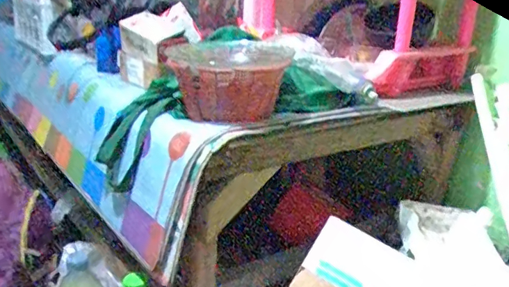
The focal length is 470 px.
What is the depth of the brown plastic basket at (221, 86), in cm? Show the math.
Opposite edges: (163, 54), (294, 54)
Actual span ≈ 21.6 cm
Apparent span = 294 - 163 = 131 px
Depth = focal length * actual span / apparent span = 470 * 21.6 / 131 = 77.5 cm
